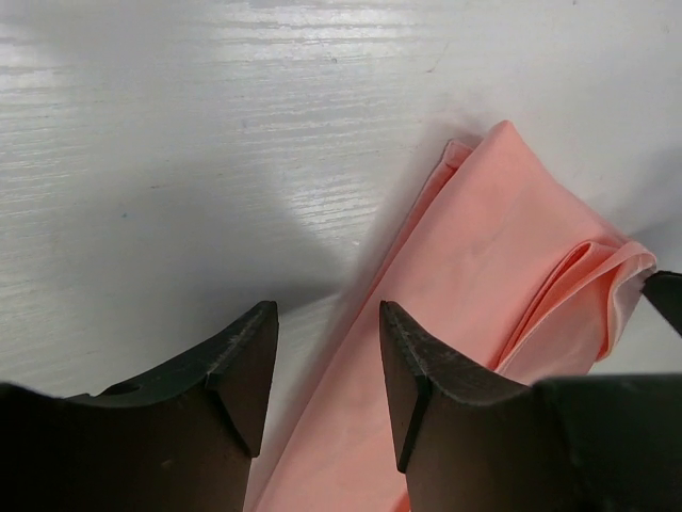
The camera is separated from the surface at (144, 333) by 5 inches.
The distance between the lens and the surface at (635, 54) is 7 inches.
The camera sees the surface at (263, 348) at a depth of 5 inches.
